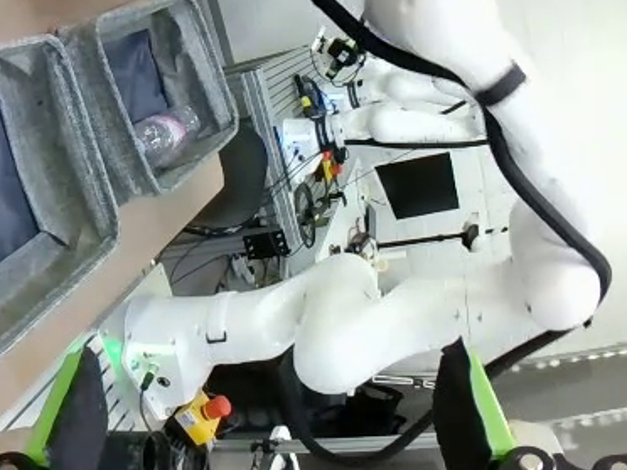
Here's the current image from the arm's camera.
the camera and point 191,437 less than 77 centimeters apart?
no
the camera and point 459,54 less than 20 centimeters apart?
no
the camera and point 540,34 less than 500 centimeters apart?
yes
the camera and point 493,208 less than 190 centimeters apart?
no
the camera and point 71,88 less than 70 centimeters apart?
yes
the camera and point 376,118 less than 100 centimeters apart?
no
